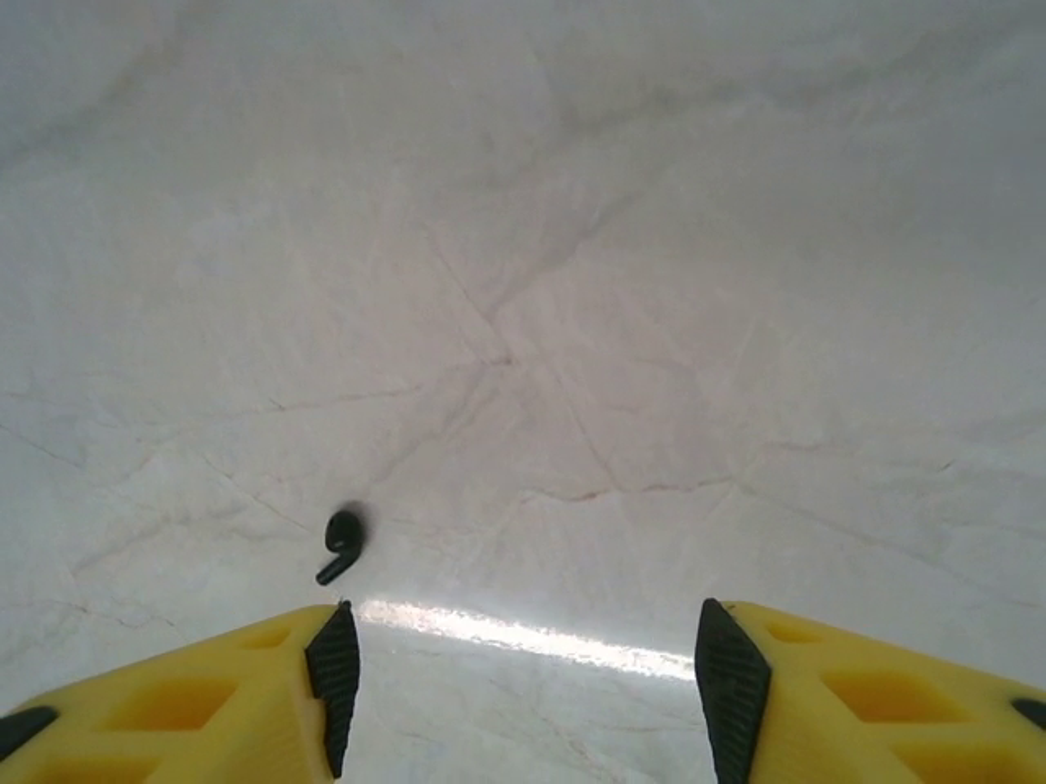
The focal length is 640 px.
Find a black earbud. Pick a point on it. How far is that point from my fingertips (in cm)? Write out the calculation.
Where the fingertips would meet: at (525, 636), depth ≈ 9.3 cm
Black earbud: at (347, 526), depth ≈ 24.0 cm
Ahead = object depth - fingertip depth = 24.0 - 9.3 = 14.7 cm
Right of the fingertips ≈ -6.4 cm
Down from the fingertips ≈ 1.4 cm
Distance = sqrt(ahead^2 + right^2 + down^2) = sqrt(14.7^2 + (-6.4)^2 + 1.4^2) = 16.1 cm
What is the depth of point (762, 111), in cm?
19.4
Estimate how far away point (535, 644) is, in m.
0.23
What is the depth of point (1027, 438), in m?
0.18
